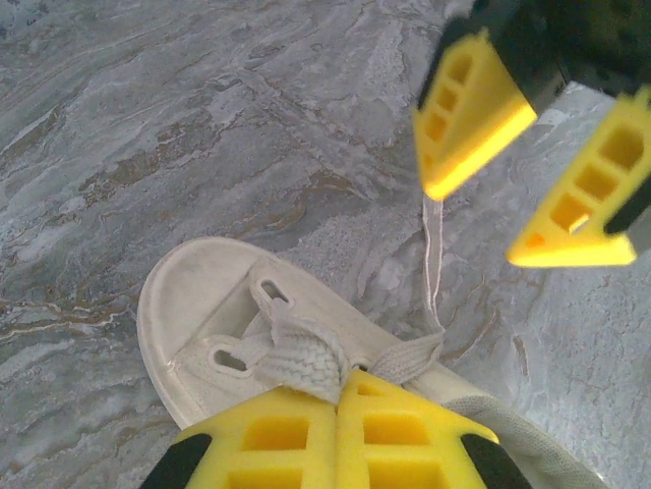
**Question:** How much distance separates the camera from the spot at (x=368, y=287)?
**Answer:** 25.8 centimetres

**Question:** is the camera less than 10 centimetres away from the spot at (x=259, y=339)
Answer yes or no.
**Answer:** no

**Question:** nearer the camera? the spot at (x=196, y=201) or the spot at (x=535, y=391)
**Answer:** the spot at (x=535, y=391)

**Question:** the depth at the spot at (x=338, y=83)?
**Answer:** 37.0 centimetres

